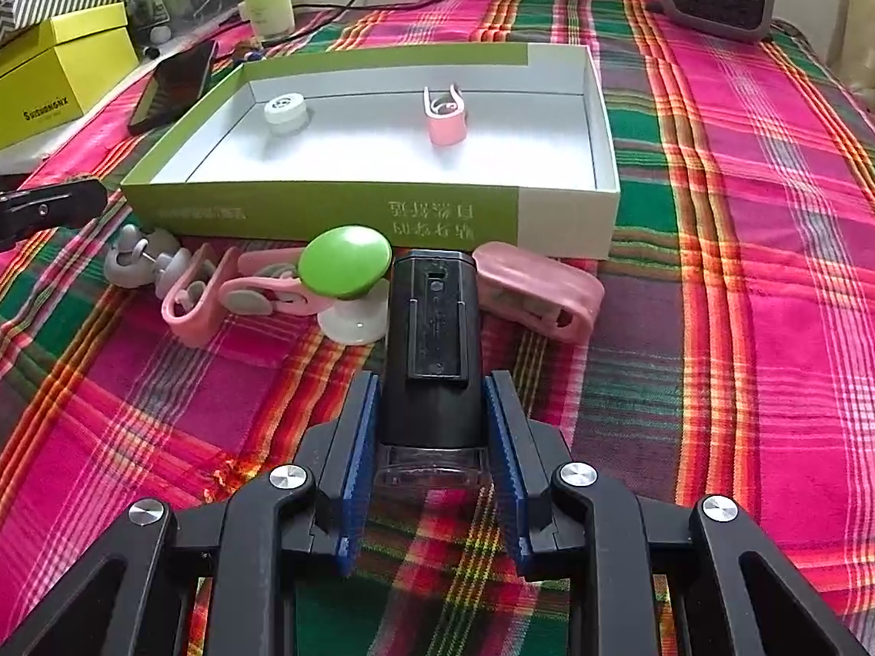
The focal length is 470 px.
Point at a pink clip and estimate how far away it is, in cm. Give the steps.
Position in the image: (542, 294)
Opposite edges: (521, 324), (544, 256)
Size in the image = sqrt((544 - 521)**2 + (324 - 256)**2) = 72 px
True size ~ 2.5 cm
Distance from the camera = focal length * true size / size in the image = 470 * 2.5 / 72 = 16.3 cm
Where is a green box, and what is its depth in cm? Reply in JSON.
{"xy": [410, 200], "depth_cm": 18.0}
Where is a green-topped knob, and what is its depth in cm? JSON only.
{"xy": [342, 262], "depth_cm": 16.1}
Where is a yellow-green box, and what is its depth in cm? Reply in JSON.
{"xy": [59, 68], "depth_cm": 37.7}
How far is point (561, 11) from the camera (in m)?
0.41
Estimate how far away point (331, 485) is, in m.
0.07
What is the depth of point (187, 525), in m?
0.07
